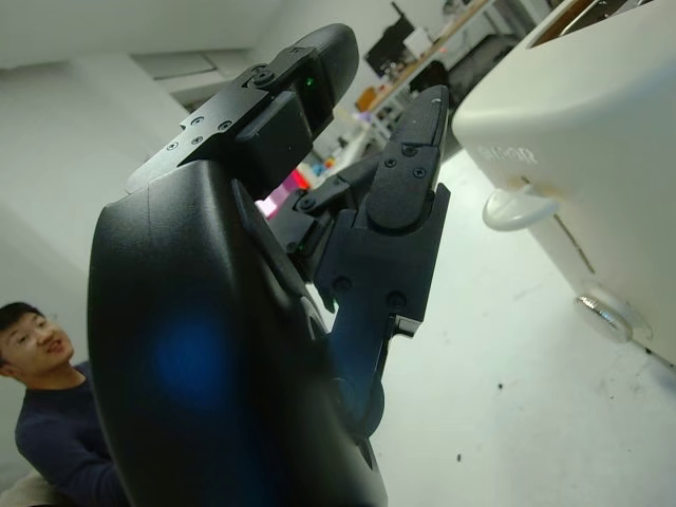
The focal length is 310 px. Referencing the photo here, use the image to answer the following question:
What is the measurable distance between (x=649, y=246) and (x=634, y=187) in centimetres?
3.2

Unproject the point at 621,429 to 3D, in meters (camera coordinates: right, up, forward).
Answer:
(0.163, -0.103, 0.169)

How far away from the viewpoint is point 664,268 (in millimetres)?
118

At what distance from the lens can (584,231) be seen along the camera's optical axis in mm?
136

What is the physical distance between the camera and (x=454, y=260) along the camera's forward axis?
1.278 feet

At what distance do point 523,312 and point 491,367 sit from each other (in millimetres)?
55

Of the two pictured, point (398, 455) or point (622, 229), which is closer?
point (622, 229)

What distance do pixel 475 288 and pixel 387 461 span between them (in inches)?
7.21

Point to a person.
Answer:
(42, 413)

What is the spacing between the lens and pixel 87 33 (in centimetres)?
237.6

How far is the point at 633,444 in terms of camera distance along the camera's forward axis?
161 millimetres

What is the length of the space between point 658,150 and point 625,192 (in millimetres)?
20

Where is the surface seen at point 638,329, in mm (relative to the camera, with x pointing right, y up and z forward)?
(157, -43, 156)

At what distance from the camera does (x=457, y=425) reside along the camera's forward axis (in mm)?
241

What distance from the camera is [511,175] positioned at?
0.485 feet

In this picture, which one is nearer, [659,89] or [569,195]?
[659,89]

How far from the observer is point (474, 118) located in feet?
0.493

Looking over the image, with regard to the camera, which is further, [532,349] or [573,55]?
[532,349]
